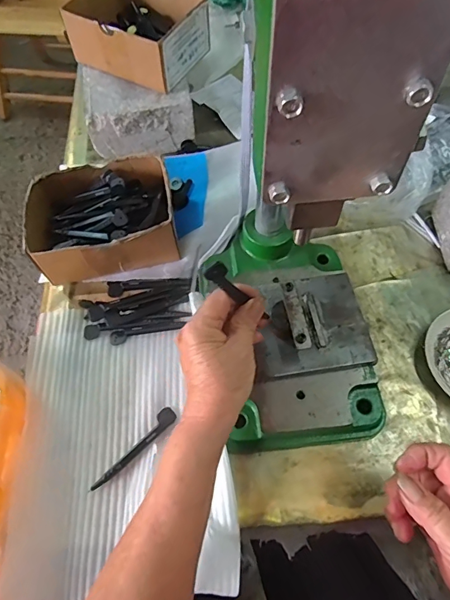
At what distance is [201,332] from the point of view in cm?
32.2

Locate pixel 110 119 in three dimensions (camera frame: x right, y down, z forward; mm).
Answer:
(-149, -234, 547)

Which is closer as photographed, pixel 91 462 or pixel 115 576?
pixel 115 576

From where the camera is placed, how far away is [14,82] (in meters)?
1.415

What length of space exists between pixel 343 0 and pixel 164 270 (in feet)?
1.237

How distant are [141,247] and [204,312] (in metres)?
0.184

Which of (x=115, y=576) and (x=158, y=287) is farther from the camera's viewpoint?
(x=158, y=287)

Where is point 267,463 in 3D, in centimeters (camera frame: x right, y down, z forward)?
(4.0, 15.4, 41.0)

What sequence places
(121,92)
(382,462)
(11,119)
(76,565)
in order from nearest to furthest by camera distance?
(76,565) → (382,462) → (121,92) → (11,119)

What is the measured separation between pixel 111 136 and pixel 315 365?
406 mm

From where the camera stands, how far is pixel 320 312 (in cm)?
43.1

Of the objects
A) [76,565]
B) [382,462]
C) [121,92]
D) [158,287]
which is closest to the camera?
[76,565]

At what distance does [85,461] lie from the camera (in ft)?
1.354

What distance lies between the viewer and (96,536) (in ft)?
1.246

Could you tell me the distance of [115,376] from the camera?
455 mm

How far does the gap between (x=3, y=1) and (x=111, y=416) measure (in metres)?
1.498

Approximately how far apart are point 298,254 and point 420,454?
0.244 metres

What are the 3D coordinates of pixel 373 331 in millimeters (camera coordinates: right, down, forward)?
(161, 34, 471)

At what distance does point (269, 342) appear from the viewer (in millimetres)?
413

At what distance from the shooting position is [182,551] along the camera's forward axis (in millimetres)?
283

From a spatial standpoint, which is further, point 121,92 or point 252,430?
point 121,92

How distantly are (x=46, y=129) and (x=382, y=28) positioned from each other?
1465mm

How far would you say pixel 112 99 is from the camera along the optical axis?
0.555 meters
